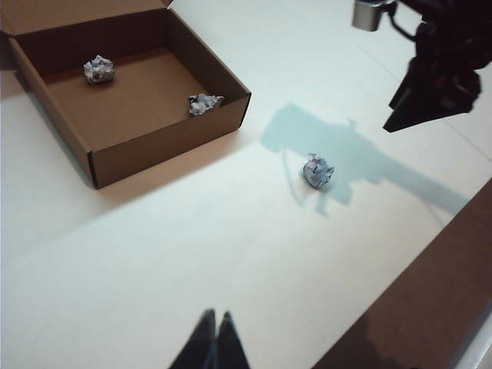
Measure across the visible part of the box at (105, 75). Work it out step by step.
Actual size ≈ 22.5 cm
Edge pixels: (49, 120), (180, 17)
Apparent size = √((180 − 49)² + (120 − 17)²) = 167 px
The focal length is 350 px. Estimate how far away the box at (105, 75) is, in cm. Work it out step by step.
Depth = focal length × actual size ÷ apparent size = 350 × 22.5 ÷ 167 = 47.2 cm
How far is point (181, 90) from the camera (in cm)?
49.8
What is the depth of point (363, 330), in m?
1.137
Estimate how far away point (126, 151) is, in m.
0.362
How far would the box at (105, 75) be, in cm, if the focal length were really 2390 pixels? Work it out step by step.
Depth = focal length × actual size ÷ apparent size = 2390 × 22.5 ÷ 167 = 322.0 cm
